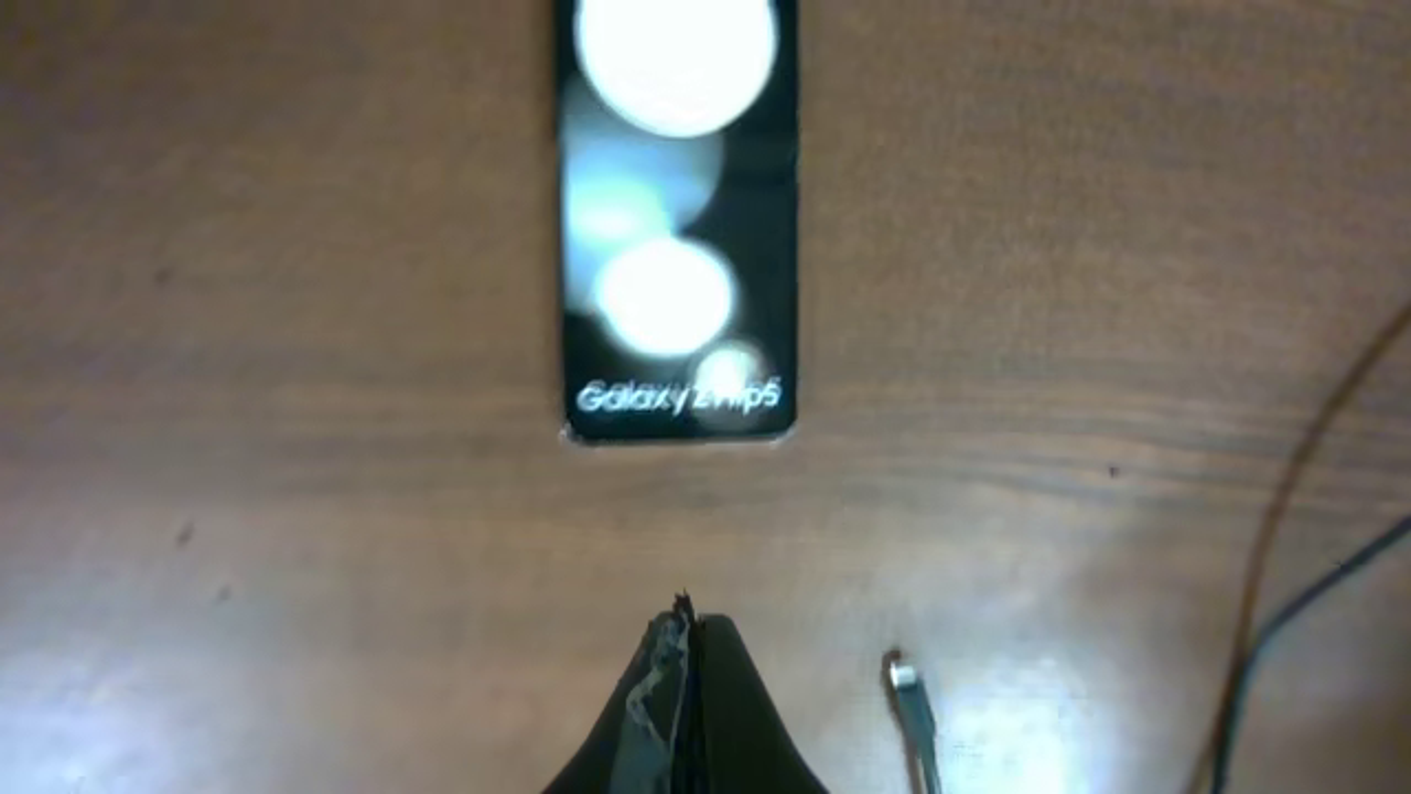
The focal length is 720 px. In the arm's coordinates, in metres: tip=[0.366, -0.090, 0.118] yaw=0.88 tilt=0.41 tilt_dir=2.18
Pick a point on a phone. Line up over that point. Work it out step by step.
Phone: at (677, 67)
Where the gripper would land: (655, 479)
Gap right in the picture ≈ 0.005 m
Gap up in the picture ≈ 0.122 m
Picture right, in the arm's axes = (cos(yaw), sin(yaw)) = (cos(0.88), sin(0.88)) = (0.637, 0.771)
Picture up, in the arm's axes = (-sin(yaw), cos(yaw)) = (-0.771, 0.637)
Move = gap right × picture right + gap up × picture up = 0.005 × (0.637, 0.771) + 0.122 × (-0.771, 0.637) = (-0.091, 0.082) m
New position = tip + move = (0.366, -0.090) + (-0.091, 0.082) = (0.275, -0.008) m
Length of the move = √((-0.091)² + 0.082²) = 0.122 m
Lined up before the move (within 0.02 m)? 0.122 ≥ 0.02, so no
